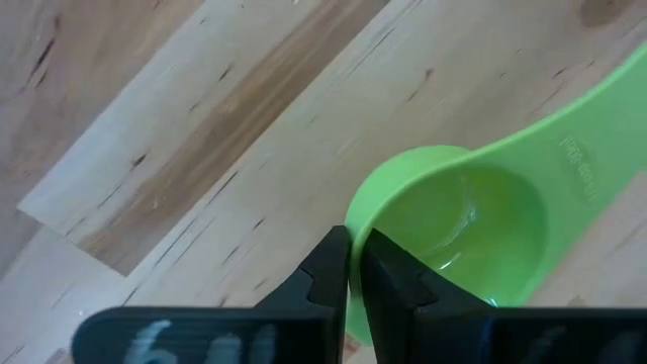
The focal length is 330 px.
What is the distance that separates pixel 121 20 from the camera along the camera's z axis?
0.106 m

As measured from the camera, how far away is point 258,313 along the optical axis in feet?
0.116

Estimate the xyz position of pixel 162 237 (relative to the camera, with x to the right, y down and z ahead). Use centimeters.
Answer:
(-6.4, 2.0, 12.7)

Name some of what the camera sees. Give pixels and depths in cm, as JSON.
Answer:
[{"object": "green cup", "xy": [455, 228], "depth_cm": 12.5}]

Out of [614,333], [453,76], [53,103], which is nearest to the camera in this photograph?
[614,333]

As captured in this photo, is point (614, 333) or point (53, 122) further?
point (53, 122)

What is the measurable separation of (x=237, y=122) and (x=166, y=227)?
0.049 metres

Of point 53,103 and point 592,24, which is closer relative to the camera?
point 53,103

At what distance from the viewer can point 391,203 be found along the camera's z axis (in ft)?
0.329

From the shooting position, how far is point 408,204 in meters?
0.120

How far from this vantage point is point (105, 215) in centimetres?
12.1

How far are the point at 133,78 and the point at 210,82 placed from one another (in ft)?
0.083

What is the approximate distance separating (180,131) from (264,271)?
6.6 cm

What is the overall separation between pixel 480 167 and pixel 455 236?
1.57 inches

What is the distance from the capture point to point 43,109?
10.8 centimetres

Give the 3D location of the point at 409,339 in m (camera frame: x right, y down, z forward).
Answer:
(0.016, 0.029, 0.061)

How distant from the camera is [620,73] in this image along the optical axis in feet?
0.278

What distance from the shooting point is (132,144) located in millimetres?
117
